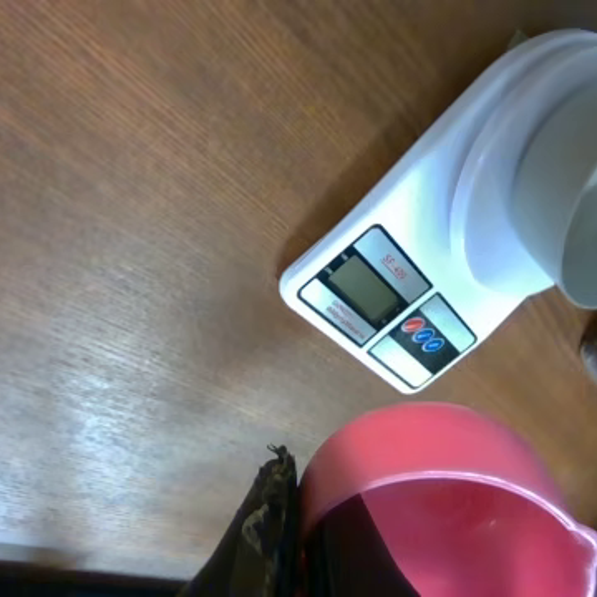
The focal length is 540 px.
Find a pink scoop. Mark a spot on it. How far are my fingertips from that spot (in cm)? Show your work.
Where the fingertips would meet: at (310, 489), depth ≈ 9.5 cm
Pink scoop: at (483, 538), depth ≈ 10.3 cm
Forward = object depth - fingertip depth = 10.3 - 9.5 = 0.8 cm
Right of the fingertips ≈ 3.3 cm
Down from the fingertips ≈ 1.2 cm
Straight-line distance = √(forward² + right² + down²) = √(0.8² + 3.3² + 1.2²) = 3.6 cm
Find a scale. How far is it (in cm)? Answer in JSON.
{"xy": [420, 272], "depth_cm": 30.2}
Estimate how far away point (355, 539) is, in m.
0.066
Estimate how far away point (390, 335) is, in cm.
32.6
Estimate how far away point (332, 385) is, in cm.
35.1
